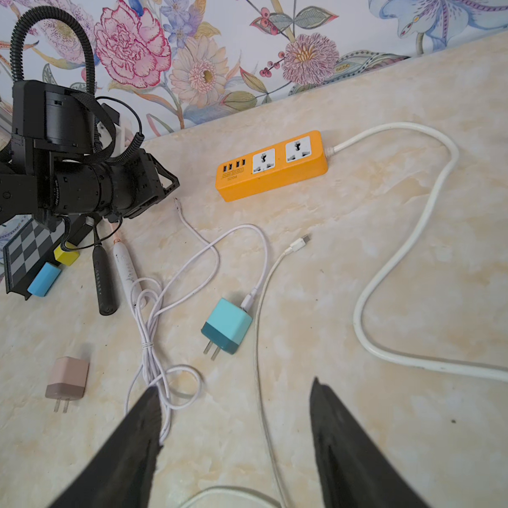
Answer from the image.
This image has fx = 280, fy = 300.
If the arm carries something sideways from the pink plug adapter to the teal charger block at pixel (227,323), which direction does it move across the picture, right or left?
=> right
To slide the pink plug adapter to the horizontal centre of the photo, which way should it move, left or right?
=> right
